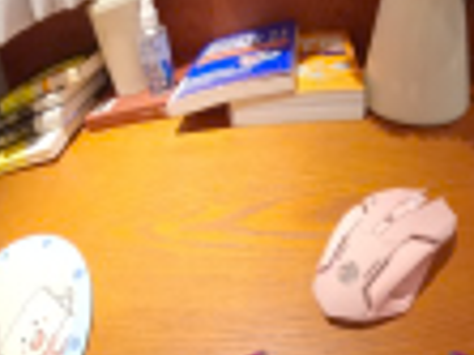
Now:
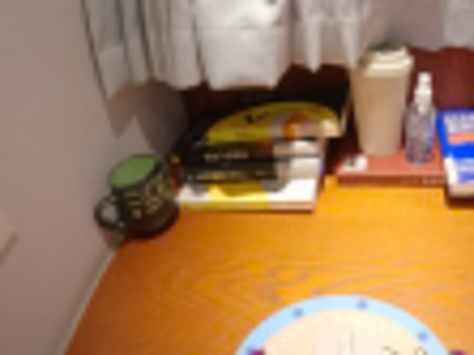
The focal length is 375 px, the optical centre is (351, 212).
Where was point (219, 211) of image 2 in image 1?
[0, 173]
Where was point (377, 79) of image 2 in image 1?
[103, 13]
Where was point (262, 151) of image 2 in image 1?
[27, 110]
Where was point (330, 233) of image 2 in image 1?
[60, 178]
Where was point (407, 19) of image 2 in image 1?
out of view
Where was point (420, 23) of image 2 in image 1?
out of view
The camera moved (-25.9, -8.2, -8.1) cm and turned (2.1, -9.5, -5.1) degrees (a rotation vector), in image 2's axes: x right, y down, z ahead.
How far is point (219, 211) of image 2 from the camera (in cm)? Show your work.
In image 1: (0, 173)
Lens distortion: too large to triangulate
Estimated depth ≈ 52.8 cm
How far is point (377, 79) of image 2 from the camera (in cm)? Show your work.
In image 1: (103, 13)
Lens distortion: too large to triangulate
Estimated depth ≈ 47.2 cm
